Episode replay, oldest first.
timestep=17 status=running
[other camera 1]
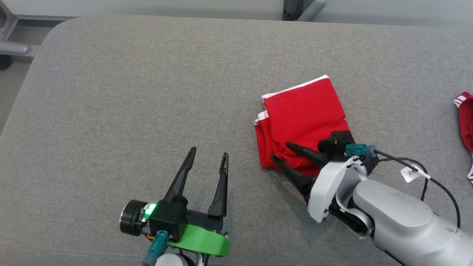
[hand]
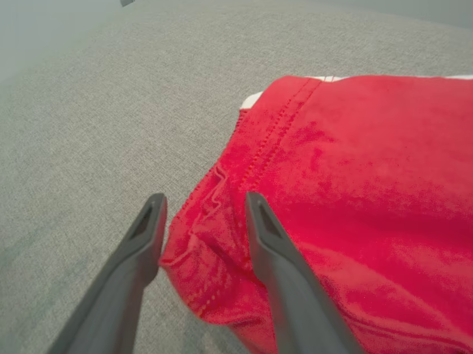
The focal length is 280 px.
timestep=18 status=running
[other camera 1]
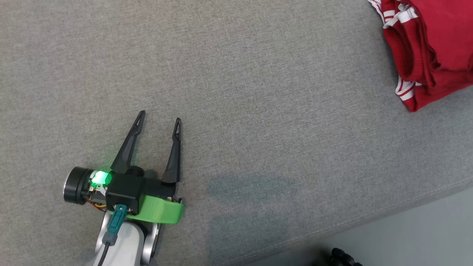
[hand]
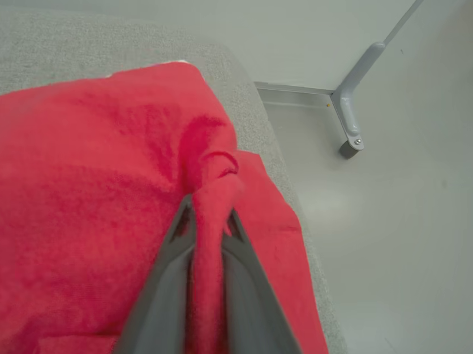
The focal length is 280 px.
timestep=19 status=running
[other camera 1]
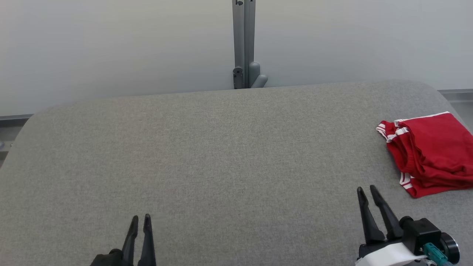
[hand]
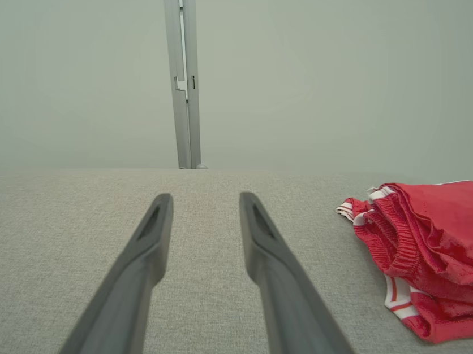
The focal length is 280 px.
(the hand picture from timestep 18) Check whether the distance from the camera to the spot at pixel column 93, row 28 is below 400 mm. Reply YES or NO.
YES
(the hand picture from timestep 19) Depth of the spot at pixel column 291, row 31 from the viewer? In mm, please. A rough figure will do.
Looks like 709 mm.
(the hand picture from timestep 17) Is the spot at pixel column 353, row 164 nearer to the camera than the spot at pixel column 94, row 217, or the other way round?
Looks like the spot at pixel column 353, row 164.
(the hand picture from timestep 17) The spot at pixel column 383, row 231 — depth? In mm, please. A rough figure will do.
The spot at pixel column 383, row 231 sits about 114 mm away.
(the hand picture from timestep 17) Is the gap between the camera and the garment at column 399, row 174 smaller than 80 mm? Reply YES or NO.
NO
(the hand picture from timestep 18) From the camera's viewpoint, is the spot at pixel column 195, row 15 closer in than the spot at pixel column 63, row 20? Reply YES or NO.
NO
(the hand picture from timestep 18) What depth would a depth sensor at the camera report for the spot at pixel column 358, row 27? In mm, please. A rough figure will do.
Roughly 716 mm.
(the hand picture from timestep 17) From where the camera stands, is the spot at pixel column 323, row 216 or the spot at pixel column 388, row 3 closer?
The spot at pixel column 323, row 216 is closer to the camera.
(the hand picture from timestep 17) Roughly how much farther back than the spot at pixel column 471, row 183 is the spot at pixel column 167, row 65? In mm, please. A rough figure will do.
Looks like 183 mm.
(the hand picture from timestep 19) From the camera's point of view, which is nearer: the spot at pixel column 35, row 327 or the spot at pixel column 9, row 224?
I'd say the spot at pixel column 35, row 327.
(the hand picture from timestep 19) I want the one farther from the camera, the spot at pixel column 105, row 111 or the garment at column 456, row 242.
The spot at pixel column 105, row 111 is the farther one.
